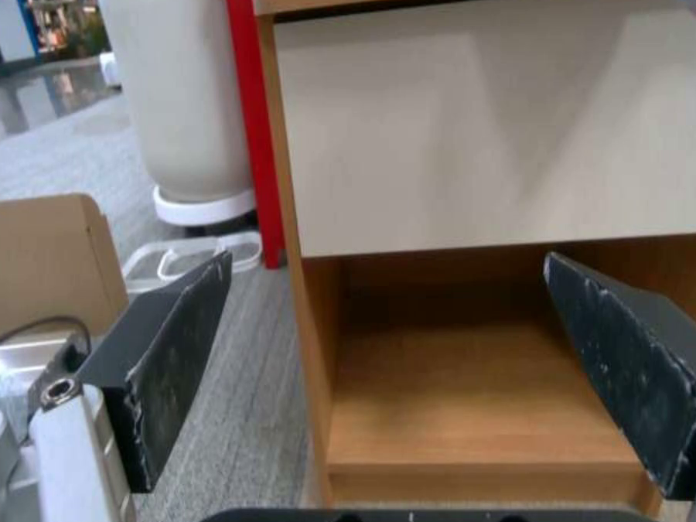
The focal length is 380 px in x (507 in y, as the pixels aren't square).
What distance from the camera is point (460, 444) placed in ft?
1.443

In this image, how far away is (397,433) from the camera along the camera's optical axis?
18.00 inches

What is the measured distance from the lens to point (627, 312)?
0.087 meters

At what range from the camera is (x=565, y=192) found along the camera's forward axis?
0.299m

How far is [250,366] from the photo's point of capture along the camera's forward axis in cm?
67.2

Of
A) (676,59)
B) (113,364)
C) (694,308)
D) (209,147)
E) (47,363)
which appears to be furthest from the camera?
(209,147)

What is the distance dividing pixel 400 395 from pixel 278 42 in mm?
362

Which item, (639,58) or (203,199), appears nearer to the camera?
(639,58)

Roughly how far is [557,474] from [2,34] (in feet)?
18.809

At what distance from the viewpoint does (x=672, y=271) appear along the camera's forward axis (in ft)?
1.231

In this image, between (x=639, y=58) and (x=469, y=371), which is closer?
(x=639, y=58)

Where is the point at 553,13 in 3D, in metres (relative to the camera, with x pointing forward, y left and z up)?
(0.248, -0.138, 0.125)

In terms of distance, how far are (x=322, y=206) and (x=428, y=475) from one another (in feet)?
0.909

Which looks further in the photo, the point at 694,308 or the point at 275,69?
the point at 694,308

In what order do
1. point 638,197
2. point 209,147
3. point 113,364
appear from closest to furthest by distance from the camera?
point 113,364 < point 638,197 < point 209,147

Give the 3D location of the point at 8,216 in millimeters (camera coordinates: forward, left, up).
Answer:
(695, 626, 62)

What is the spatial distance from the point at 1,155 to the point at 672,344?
9.098ft

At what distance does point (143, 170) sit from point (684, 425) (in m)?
1.801

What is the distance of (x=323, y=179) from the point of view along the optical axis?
1.007 ft

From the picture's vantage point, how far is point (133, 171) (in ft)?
5.189

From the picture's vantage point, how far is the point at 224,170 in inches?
36.95

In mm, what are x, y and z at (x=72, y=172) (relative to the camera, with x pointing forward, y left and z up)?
(1668, 1223, 297)

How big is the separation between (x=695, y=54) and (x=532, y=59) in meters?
0.109
